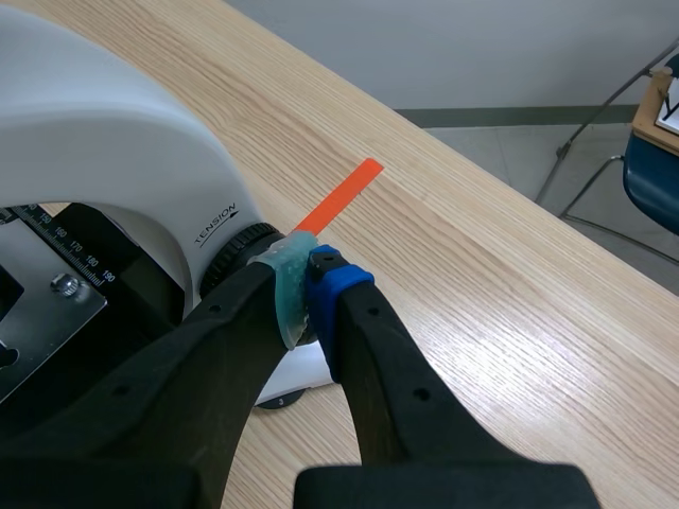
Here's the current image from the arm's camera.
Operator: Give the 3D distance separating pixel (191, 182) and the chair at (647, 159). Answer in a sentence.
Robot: The Euclidean distance from pixel (191, 182) to the chair at (647, 159) measures 93.1 centimeters.
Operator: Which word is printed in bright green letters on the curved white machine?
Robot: The word is TENSION, but it is printed in dark letters, not bright green.
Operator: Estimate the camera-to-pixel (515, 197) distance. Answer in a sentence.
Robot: Seen from the camera, pixel (515, 197) lies at a depth of 40.6 centimeters.
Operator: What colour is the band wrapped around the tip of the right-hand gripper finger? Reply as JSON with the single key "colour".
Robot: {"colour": "blue"}
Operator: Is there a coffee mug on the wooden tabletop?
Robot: No, there isn't one.
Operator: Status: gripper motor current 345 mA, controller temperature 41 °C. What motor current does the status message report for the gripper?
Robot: 345 mA
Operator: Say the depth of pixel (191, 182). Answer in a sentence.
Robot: Relative to the camera, pixel (191, 182) sits at a depth of 16.4 centimeters.
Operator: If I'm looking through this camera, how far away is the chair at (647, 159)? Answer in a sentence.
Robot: Seen from the camera, the chair at (647, 159) lies at a depth of 80.7 centimeters.
